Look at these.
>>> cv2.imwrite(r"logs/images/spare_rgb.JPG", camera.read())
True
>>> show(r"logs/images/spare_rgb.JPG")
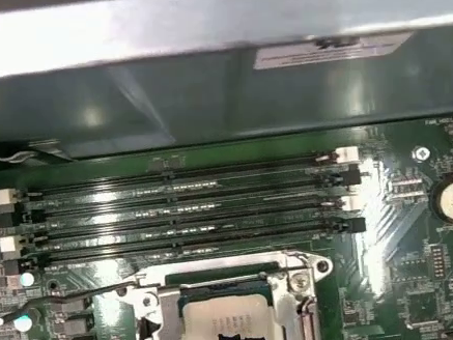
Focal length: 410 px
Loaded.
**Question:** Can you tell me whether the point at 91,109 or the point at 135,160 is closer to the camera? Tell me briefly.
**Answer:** I'd say the point at 91,109.

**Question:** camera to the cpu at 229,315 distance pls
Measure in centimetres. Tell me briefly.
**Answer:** About 18.2 cm from the camera.

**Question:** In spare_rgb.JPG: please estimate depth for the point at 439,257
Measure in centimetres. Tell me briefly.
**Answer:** Looks like 19.4 cm.

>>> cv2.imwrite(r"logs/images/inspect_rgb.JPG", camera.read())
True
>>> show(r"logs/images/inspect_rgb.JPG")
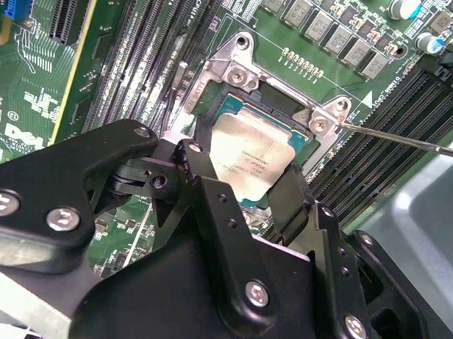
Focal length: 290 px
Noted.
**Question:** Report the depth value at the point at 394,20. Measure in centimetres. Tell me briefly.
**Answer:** Approximately 12.2 cm.

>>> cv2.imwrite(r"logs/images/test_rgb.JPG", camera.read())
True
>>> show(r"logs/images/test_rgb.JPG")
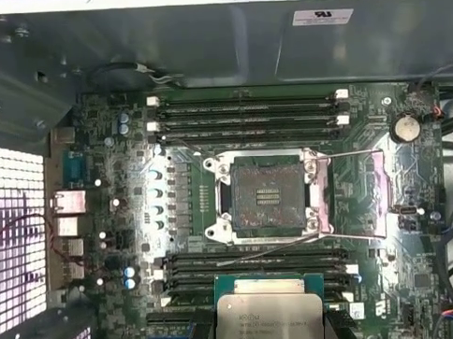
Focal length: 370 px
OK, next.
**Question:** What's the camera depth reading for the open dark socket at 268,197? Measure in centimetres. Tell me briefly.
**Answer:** About 29.8 cm.

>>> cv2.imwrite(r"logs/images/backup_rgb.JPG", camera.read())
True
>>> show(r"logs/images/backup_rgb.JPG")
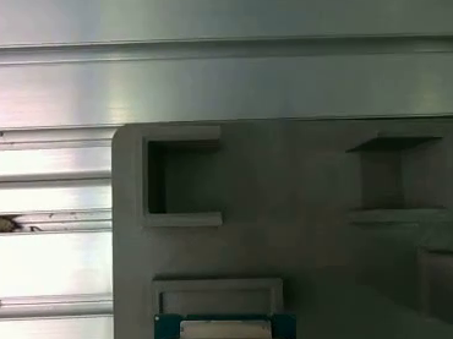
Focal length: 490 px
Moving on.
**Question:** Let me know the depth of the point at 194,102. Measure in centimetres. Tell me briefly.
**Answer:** 23.2 cm, roughly.

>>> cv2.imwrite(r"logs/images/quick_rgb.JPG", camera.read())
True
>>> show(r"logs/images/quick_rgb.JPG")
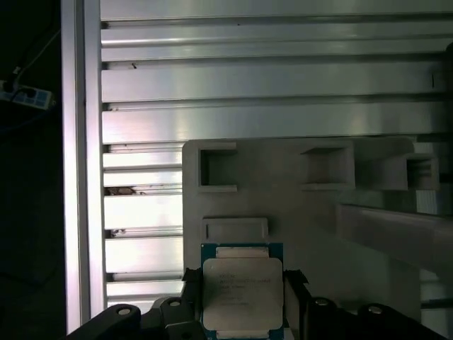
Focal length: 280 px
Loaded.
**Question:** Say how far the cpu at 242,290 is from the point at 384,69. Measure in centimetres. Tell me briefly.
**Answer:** They're about 25.1 cm apart.

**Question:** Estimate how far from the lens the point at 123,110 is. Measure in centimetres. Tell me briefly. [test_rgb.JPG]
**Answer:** Depth: 31.7 cm.

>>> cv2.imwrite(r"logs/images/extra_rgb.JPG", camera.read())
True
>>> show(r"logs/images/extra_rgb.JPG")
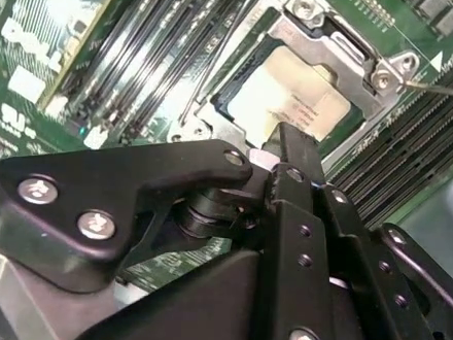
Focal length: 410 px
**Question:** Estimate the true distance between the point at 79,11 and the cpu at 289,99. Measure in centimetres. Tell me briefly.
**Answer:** About 9.4 cm apart.

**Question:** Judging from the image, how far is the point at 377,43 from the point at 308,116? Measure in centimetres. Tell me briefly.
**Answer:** ~4.3 cm

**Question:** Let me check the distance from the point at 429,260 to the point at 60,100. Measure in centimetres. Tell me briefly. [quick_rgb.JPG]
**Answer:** About 124.4 cm apart.

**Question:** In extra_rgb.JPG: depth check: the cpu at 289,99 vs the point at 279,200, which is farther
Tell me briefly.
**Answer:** The cpu at 289,99, by depth.

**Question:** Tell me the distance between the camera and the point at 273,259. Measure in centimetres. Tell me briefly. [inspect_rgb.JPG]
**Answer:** Around 8.5 cm.

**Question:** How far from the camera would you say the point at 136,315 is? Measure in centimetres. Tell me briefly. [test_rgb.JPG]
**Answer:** It's roughly 30.3 cm from the lens.

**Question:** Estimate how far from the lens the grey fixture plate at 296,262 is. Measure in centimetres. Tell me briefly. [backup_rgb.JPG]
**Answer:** 22.3 cm from the camera.

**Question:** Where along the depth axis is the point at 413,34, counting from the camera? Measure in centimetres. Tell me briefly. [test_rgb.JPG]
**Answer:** Around 21.5 cm.

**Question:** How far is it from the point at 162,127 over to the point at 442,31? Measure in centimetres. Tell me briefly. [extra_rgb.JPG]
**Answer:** About 12.9 cm.

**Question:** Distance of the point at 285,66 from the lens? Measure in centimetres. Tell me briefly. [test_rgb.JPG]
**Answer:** I'd estimate 27.2 cm.

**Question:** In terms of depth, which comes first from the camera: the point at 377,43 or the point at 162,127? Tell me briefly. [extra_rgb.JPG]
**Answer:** The point at 377,43 is closer to the camera.

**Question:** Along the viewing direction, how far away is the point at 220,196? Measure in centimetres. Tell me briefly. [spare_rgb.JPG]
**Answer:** It's roughly 19.1 cm from the lens.

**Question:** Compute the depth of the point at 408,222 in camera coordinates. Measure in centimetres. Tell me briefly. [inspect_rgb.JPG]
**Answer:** I'd say 15.7 cm.

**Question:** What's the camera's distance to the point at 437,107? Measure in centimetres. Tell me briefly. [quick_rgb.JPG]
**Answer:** Maybe 26.9 cm.

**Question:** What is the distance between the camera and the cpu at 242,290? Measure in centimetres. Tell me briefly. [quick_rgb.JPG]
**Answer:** Roughly 14.4 cm.

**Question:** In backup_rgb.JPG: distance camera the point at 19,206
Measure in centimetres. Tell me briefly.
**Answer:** It's about 22.2 cm away.

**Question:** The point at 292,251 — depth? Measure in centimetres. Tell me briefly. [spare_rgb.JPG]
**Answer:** Close to 18.9 cm.

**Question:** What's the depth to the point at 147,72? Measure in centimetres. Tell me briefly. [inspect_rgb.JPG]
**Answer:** Approximately 13.3 cm.

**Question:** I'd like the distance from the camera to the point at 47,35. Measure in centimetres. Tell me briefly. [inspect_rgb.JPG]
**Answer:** Maybe 12.7 cm.

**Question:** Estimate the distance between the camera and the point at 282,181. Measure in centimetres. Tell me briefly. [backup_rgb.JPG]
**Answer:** Roughly 22.6 cm from the viewpoint.

